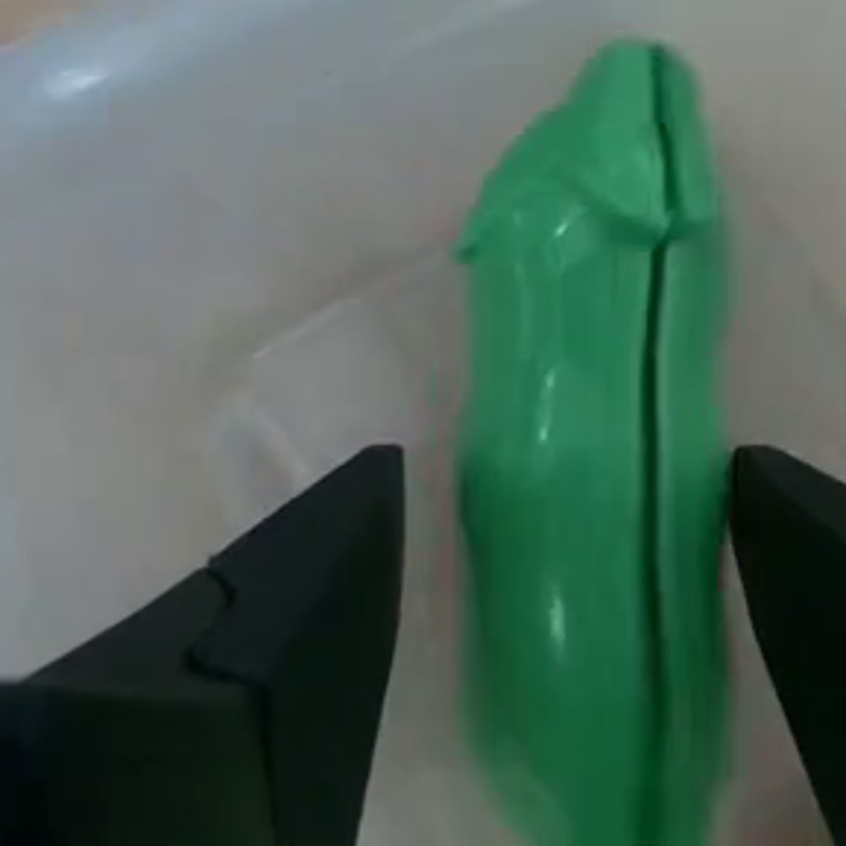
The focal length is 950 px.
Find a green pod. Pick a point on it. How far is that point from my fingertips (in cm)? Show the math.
Where the fingertips would meet: pixel (578, 496), depth ≈ 11.0 cm
Green pod: pixel (589, 449), depth ≈ 9.9 cm
Forward = object depth − fingertip depth = 9.9 − 11.0 = -1.1 cm
Right of the fingertips ≈ 0.0 cm
Down from the fingertips ≈ -0.7 cm
Total distance = √(forward² + right² + down²) = √((-1.1)² + 0.0² + (-0.7)²) = 1.3 cm
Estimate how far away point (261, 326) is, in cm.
12.3
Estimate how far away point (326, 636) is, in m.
0.073
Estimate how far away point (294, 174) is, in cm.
12.5
